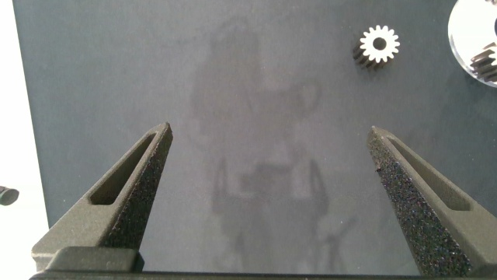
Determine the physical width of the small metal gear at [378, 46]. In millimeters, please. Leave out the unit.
41
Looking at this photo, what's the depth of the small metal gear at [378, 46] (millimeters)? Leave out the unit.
285
